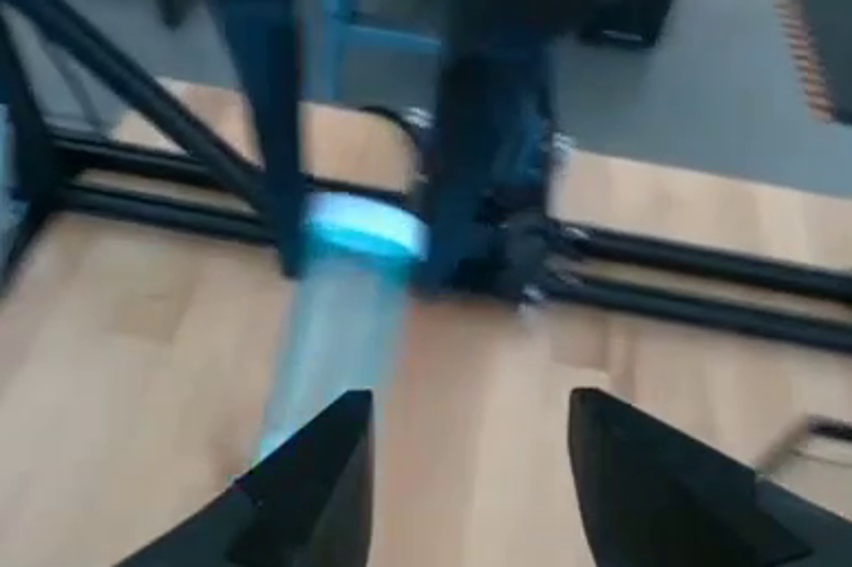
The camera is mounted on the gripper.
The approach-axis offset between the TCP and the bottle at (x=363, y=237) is 4.6 cm.
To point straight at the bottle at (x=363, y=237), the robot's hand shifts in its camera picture up.
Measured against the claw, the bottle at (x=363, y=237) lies left.
